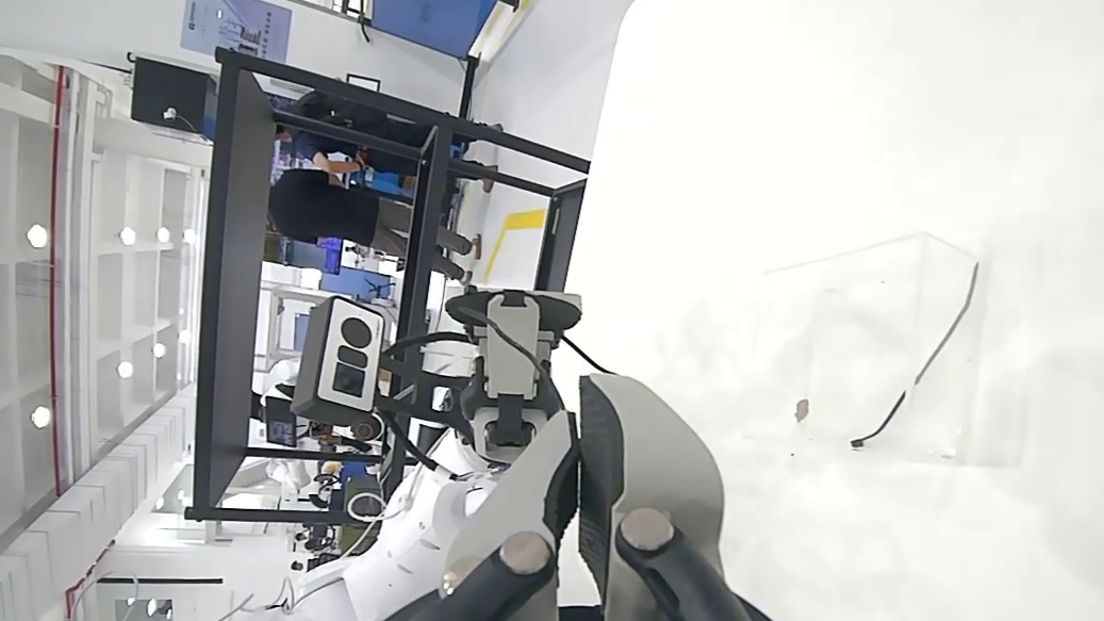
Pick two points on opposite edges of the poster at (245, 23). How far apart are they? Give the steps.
Actual span ≈ 61.3 cm
Opposite edges: (185, 16), (288, 28)
Span in pixels = √((288 − 185)² + (28 − 16)²) = 104 px
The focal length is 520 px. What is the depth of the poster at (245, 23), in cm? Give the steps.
Depth = focal length × actual span / span in pixels = 520 × 61.3 / 104 = 306.5 cm
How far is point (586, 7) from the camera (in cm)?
234.8
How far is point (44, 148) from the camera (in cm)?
320.3
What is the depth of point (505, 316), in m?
0.218
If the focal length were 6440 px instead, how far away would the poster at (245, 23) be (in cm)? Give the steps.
Depth = focal length × actual span / span in pixels = 6440 × 61.3 / 104 = 3795.9 cm
